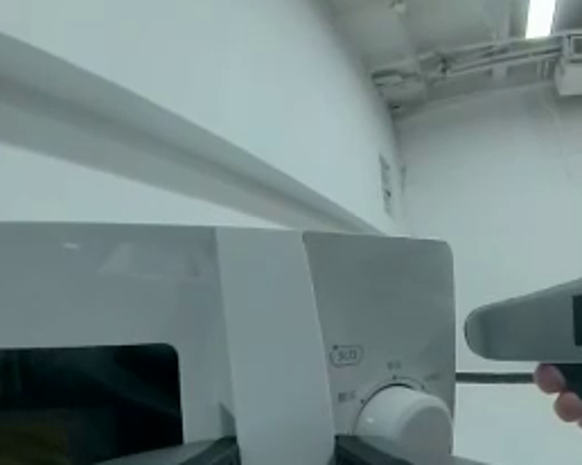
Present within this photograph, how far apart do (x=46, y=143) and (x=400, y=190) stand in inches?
134.42

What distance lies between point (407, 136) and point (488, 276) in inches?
70.03

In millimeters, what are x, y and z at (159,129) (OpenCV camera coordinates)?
(-390, -311, 970)

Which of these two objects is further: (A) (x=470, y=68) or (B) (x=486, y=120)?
(B) (x=486, y=120)

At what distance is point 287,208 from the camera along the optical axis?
1.689m

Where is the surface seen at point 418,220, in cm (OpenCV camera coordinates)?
(137.6, -14.9, 357.2)

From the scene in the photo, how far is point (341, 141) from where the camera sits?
208.6cm

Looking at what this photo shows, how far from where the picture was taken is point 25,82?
64.2 centimetres

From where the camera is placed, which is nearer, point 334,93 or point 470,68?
point 334,93

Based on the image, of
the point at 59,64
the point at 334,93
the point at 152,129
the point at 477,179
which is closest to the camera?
the point at 59,64

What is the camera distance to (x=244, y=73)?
1218 millimetres

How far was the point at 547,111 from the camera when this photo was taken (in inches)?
117.74

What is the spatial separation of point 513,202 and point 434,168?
900 mm

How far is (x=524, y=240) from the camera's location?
9.761 ft

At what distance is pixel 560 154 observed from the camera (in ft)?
9.473

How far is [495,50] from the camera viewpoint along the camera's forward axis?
2.753m

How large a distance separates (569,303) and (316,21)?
7.736 ft

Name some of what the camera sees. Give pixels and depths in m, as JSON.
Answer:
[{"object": "control knob", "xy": [404, 420], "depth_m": 0.100}]
